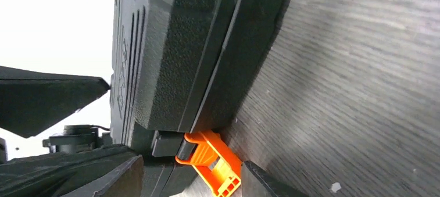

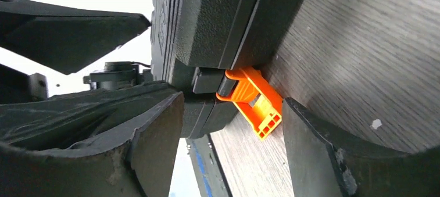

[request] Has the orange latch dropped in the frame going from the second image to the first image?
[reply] Yes.
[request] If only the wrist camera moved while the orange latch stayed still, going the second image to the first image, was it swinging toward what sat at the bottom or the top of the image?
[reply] The top.
